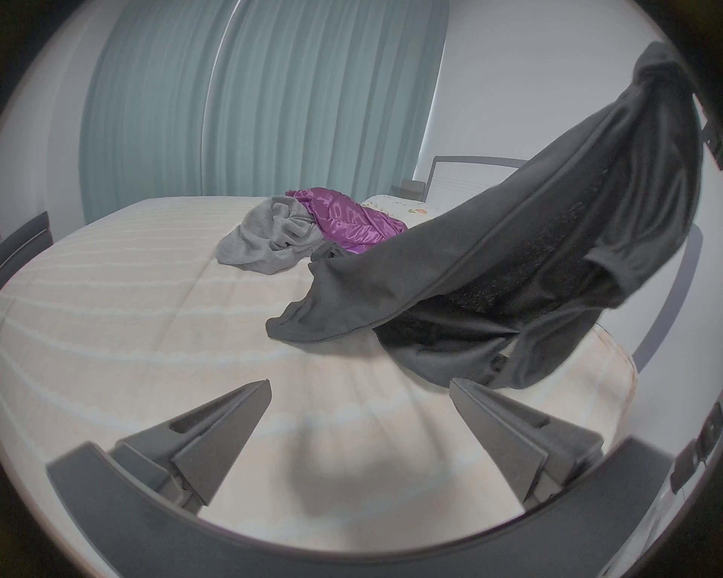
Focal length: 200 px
camera-to-spot at (x=234, y=308) distance ... 22.9 centimetres
farther target (the spot at (x=206, y=137), the spot at (x=232, y=284)) ... The spot at (x=206, y=137)
depth at the spot at (x=217, y=187) ... 117.4 centimetres
